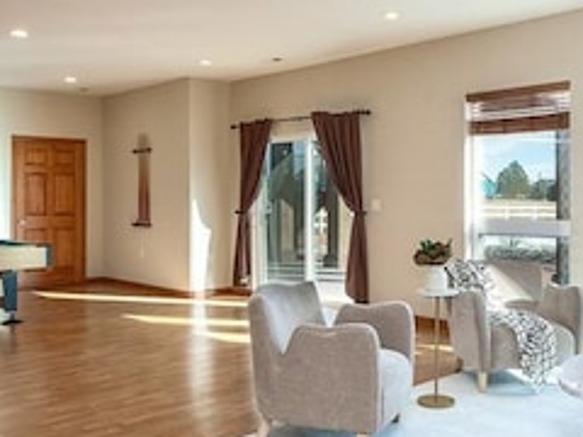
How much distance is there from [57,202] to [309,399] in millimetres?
7478

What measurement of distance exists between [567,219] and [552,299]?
115cm

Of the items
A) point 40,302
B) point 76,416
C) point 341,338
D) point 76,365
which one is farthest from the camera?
point 40,302

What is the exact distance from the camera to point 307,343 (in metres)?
3.48

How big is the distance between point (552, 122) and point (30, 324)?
17.4ft

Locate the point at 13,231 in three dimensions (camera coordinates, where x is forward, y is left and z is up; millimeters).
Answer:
(9649, 3629, -159)

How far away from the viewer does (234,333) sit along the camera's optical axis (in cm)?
661

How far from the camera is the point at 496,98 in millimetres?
6123

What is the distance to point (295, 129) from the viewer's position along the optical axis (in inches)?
327

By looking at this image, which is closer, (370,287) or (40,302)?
(370,287)

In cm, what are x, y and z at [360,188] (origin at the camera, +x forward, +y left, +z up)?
(739, -73, 32)

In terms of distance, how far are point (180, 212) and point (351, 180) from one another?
2598 mm

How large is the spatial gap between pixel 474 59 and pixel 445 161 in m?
0.96

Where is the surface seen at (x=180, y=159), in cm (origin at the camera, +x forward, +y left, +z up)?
(901, 136, 75)

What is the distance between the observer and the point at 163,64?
7880 millimetres

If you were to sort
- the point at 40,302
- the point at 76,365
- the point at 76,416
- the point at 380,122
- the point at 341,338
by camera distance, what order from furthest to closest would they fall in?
1. the point at 40,302
2. the point at 380,122
3. the point at 76,365
4. the point at 76,416
5. the point at 341,338

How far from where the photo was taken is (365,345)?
335 cm

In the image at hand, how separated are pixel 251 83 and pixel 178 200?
1722mm

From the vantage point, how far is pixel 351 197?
24.5 ft

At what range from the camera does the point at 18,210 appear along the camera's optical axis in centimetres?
974

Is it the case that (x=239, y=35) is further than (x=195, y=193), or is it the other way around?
(x=195, y=193)

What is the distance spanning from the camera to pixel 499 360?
4.60 metres
